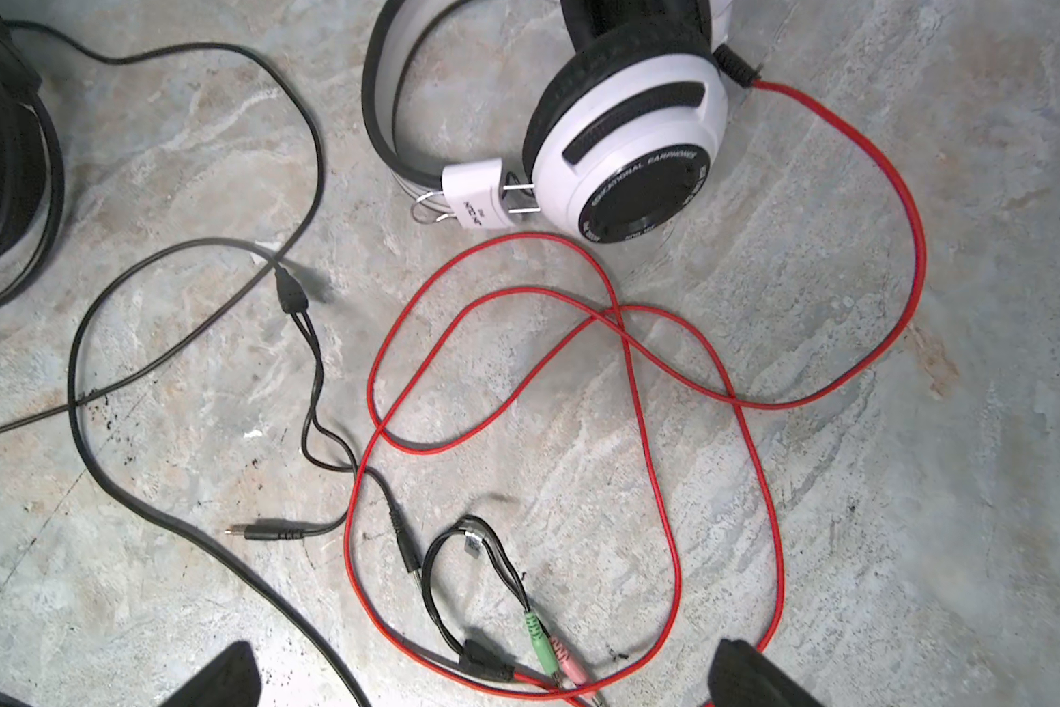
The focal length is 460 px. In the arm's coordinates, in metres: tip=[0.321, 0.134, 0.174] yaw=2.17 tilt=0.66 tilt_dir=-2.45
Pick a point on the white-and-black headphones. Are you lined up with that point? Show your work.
White-and-black headphones: at (627, 123)
Spot straight below the gripper: (501, 559)
Offset right in the image: about 0.059 m
Offset up in the image: about 0.181 m
Image right, in the arm's axes = (cos(yaw), sin(yaw)) = (cos(2.17), sin(2.17)) = (-0.564, 0.826)
Image up, in the arm's axes = (-sin(yaw), cos(yaw)) = (-0.826, -0.564)
Move = offset right * image right + offset up * image up = 0.059 * (-0.564, 0.826) + 0.181 * (-0.826, -0.564) = (-0.183, -0.053) m
Target = tip + move = (0.321, 0.134) + (-0.183, -0.053) = (0.138, 0.081) m
Length of the move = sqrt((-0.183)^2 + (-0.053)^2) = 0.191 m
Lined up (within 0.02 m)? 0.191 >= 0.02, so no
